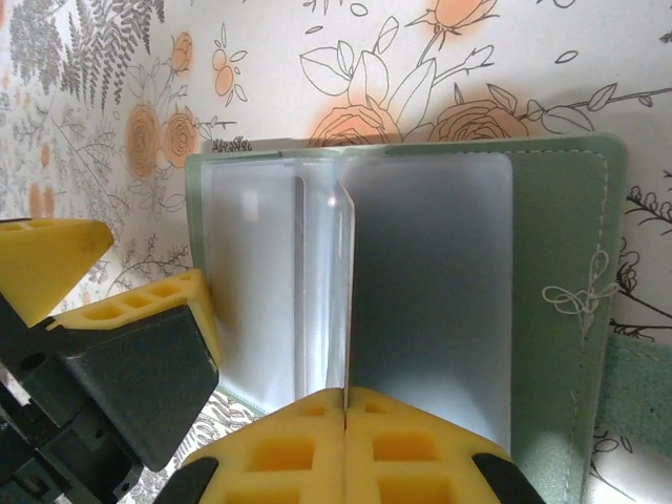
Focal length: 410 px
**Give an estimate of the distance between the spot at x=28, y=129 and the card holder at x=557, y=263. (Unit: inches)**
17.2

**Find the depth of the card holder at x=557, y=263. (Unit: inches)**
3.6

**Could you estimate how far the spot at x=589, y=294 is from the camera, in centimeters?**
8.8

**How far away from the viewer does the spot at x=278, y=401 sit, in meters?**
0.154

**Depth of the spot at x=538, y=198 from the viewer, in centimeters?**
9.3

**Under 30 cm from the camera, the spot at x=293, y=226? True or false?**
True.

